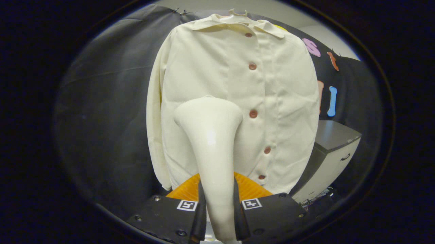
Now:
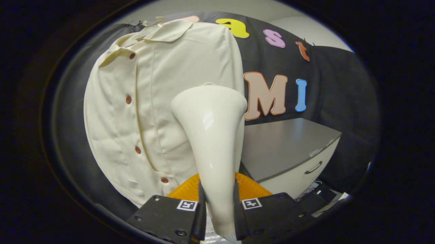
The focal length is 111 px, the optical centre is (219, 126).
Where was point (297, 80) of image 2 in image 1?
[330, 87]
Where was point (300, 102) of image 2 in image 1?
[331, 107]
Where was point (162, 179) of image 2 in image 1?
[269, 148]
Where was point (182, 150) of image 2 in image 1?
[295, 119]
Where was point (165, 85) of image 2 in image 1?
[288, 67]
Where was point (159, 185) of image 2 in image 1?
[260, 156]
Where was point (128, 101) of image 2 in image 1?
[256, 68]
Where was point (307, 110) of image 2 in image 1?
[336, 116]
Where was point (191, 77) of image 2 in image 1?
[301, 69]
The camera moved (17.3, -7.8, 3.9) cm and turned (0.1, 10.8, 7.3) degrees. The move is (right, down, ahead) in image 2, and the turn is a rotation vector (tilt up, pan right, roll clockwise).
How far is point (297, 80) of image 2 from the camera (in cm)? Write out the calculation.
Match in image 1: (330, 87)
Lens distortion: too large to triangulate
Estimated depth ~ 61.5 cm
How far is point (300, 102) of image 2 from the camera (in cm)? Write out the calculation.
Match in image 1: (331, 107)
Lens distortion: too large to triangulate
Estimated depth ~ 68.3 cm
